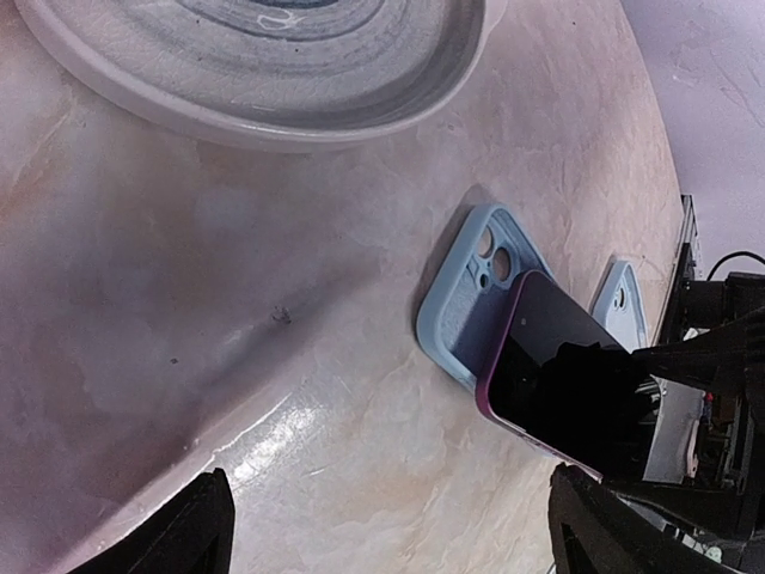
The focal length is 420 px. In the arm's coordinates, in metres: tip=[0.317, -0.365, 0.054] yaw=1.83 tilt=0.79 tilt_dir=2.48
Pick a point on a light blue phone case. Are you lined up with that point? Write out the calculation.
Light blue phone case: at (460, 305)
Going straight down, the gripper lands at: (299, 444)
Offset right in the picture ≈ 0.073 m
Offset up in the picture ≈ 0.042 m
Picture right, in the arm's axes = (cos(yaw), sin(yaw)) = (cos(1.83), sin(1.83)) = (-0.256, 0.967)
Picture up, in the arm's axes = (-sin(yaw), cos(yaw)) = (-0.967, -0.256)
Move = offset right · picture right + offset up · picture up = 0.073 · (-0.256, 0.967) + 0.042 · (-0.967, -0.256) = (-0.059, 0.060) m
Goal = tip + move = (0.317, -0.365) + (-0.059, 0.060) = (0.258, -0.305) m
Distance to move = √((-0.059)² + 0.060²) = 0.084 m
Lined up (within 0.02 m)? 0.084 ≥ 0.02, so no
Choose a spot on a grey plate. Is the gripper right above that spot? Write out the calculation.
Grey plate: at (276, 84)
Going straight down, the gripper lands at: (299, 444)
Offset right in the picture ≈ -0.012 m
Offset up in the picture ≈ 0.111 m
Picture right, in the arm's axes = (cos(yaw), sin(yaw)) = (cos(1.83), sin(1.83)) = (-0.256, 0.967)
Picture up, in the arm's axes = (-sin(yaw), cos(yaw)) = (-0.967, -0.256)
Move = offset right · picture right + offset up · picture up = -0.012 · (-0.256, 0.967) + 0.111 · (-0.967, -0.256) = (-0.104, -0.040) m
Goal = tip + move = (0.317, -0.365) + (-0.104, -0.040) = (0.213, -0.405) m
Distance to move = √((-0.104)² + (-0.040)²) = 0.111 m
Lined up (within 0.02 m)? 0.111 ≥ 0.02, so no
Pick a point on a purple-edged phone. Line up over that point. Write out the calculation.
Purple-edged phone: at (552, 365)
Going straight down, the gripper lands at: (299, 444)
Offset right in the picture ≈ 0.114 m
Offset up in the picture ≈ 0.012 m
Picture right, in the arm's axes = (cos(yaw), sin(yaw)) = (cos(1.83), sin(1.83)) = (-0.256, 0.967)
Picture up, in the arm's axes = (-sin(yaw), cos(yaw)) = (-0.967, -0.256)
Move = offset right · picture right + offset up · picture up = 0.114 · (-0.256, 0.967) + 0.012 · (-0.967, -0.256) = (-0.041, 0.107) m
Goal = tip + move = (0.317, -0.365) + (-0.041, 0.107) = (0.276, -0.258) m
Distance to move = √((-0.041)² + 0.107²) = 0.115 m
Lined up to begin with (within 0.02 m)? 0.115 ≥ 0.02, so no
